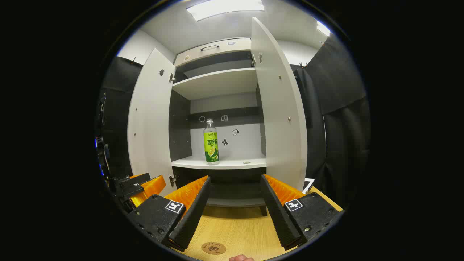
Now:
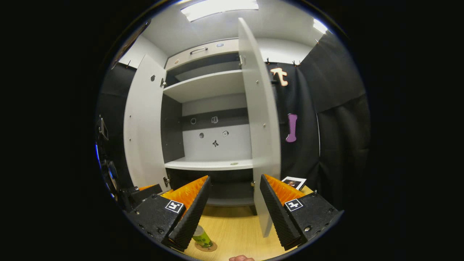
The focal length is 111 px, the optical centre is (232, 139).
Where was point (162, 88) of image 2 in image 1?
[171, 83]
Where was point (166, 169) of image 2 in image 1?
[172, 168]
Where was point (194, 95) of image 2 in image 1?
[204, 92]
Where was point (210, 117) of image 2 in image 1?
[219, 115]
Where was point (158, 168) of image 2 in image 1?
[165, 166]
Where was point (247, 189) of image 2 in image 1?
[257, 189]
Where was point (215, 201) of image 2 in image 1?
[224, 201]
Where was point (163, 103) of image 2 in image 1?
[171, 99]
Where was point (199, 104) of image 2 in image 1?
[208, 102]
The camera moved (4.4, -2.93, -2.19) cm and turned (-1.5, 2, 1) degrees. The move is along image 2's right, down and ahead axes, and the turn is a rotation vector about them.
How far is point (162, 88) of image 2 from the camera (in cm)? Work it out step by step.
In image 1: (171, 83)
Lens distortion: too large to triangulate
Depth ~ 51.1 cm
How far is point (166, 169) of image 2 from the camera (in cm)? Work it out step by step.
In image 1: (172, 168)
Lens distortion: too large to triangulate
Depth ~ 56.0 cm
